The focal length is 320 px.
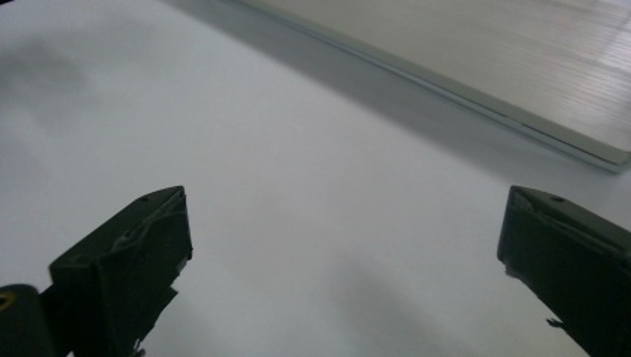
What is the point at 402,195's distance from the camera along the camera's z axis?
0.587ft

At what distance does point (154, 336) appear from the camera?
0.483 ft

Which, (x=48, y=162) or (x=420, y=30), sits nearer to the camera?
(x=48, y=162)

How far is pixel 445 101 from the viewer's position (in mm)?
218

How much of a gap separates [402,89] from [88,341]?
0.720 feet

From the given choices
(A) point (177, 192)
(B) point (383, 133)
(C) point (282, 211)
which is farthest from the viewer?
(B) point (383, 133)

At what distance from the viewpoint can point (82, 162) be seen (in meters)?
0.212

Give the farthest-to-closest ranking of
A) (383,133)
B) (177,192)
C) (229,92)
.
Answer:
(229,92) → (383,133) → (177,192)

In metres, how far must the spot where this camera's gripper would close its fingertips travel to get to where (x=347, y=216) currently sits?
0.065

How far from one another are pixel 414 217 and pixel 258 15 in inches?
9.57

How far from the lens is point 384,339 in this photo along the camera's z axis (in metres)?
0.138

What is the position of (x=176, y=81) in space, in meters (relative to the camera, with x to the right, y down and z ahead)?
(-0.110, -0.077, 0.255)

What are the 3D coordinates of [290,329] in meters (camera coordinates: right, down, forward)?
(-0.011, 0.068, 0.144)

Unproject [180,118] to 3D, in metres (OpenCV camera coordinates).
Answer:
(-0.096, -0.043, 0.230)

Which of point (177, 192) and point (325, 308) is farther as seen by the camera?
point (325, 308)

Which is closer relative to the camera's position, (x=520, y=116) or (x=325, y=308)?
(x=325, y=308)

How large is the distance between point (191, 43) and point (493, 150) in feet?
0.839

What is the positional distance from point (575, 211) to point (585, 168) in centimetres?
14.1

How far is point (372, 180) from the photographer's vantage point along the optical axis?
187mm

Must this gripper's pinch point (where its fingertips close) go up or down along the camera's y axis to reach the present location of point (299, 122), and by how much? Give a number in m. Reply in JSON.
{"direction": "up", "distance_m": 0.044}

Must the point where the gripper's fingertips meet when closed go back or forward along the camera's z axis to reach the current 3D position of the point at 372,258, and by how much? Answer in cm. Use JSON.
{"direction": "forward", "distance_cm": 4.7}

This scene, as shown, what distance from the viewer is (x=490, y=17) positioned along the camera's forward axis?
0.246 meters

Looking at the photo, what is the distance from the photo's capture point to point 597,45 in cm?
21.7

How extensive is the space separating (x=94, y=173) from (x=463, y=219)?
22.4cm

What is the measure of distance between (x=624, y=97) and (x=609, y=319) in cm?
19.1

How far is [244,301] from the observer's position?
153 mm

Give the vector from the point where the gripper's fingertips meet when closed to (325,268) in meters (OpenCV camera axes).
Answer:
(-0.004, 0.038, 0.047)
